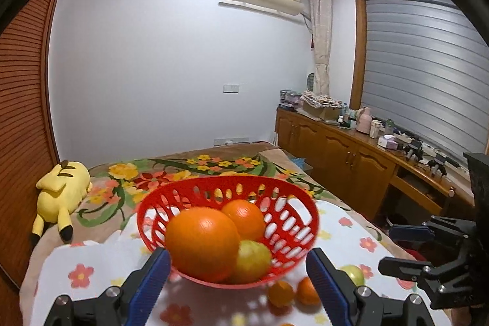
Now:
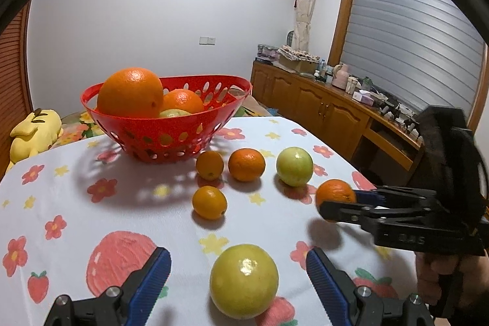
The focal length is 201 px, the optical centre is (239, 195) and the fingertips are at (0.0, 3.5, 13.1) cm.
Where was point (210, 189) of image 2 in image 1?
out of view
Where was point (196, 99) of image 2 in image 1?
[256, 212]
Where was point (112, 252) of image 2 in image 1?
out of view
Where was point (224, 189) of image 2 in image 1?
[293, 314]
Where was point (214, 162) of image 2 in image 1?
[287, 294]
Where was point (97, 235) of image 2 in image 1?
out of view
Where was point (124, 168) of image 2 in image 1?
[193, 291]
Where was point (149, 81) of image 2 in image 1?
[221, 231]
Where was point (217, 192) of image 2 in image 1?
out of view
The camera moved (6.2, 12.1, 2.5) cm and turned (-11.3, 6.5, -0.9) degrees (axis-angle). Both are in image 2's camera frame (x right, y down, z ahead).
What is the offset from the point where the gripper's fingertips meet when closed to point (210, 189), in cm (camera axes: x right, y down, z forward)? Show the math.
Match in image 1: out of view, so can't triangulate
Depth ≈ 19.6 cm
Right of the camera = (x − centre x) × depth ÷ focal length = (210 − 239) × 19.6 ÷ 201 = -2.8 cm
Down from the camera = (y − centre y) × depth ÷ focal length = (189 − 195) × 19.6 ÷ 201 = -0.6 cm
Offset = (right, down, depth) − fingertips = (-2.8, -0.6, 19.6) − (0.0, 3.5, 13.1) = (-2.8, -4.1, 6.5) cm
Between the fingers? no
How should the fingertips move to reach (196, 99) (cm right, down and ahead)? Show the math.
Match in image 1: (256, 212)
Lens distortion: too large to triangulate
Depth ≈ 28.4 cm
Right of the camera ≈ -6.7 cm
Down from the camera ≈ -15.0 cm
Offset = (right, down, depth) − fingertips = (-6.7, -15.0, 28.4) − (0.0, 3.5, 13.1) = (-6.7, -18.5, 15.3) cm
Between the fingers? no
